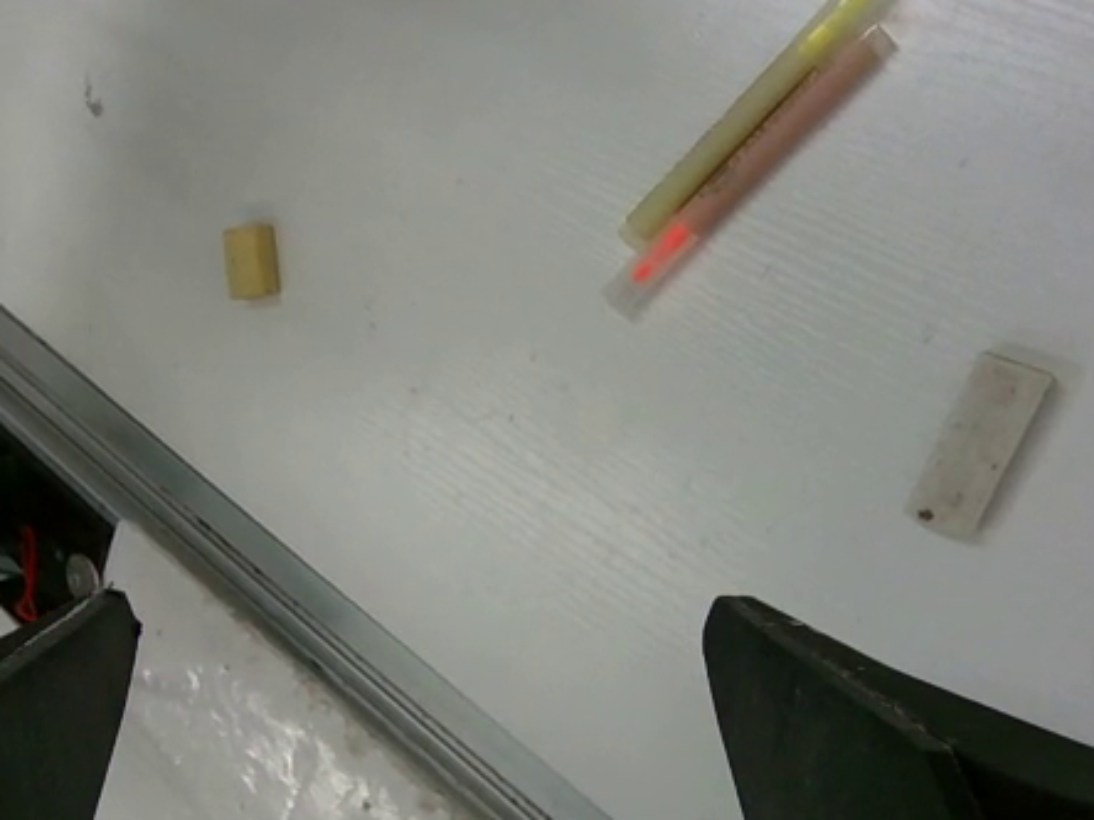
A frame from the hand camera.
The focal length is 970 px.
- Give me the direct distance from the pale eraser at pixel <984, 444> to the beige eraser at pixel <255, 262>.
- 30.2 cm.
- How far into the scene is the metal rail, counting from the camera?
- 46.2 cm.
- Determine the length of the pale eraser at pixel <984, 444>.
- 5.5 cm.
